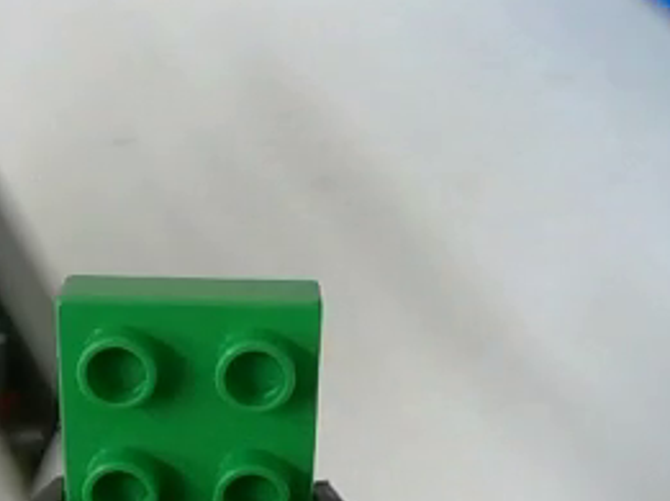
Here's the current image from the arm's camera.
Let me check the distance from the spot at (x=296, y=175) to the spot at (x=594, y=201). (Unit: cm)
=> That's roughly 14.8 cm.
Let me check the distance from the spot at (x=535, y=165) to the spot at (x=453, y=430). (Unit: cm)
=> That's roughly 10.6 cm.
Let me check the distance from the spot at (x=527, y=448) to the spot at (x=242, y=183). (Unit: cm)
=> That's roughly 19.1 cm.
